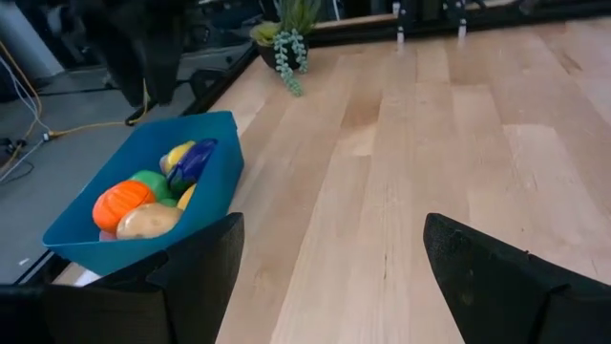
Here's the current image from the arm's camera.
Query: Should the operator aim the camera further left or right to frame the tan potato at 151,220 in the middle?
Result: left
Query: Would turning the camera left swing it toward or away from the blue tupperware at 71,235?
Result: toward
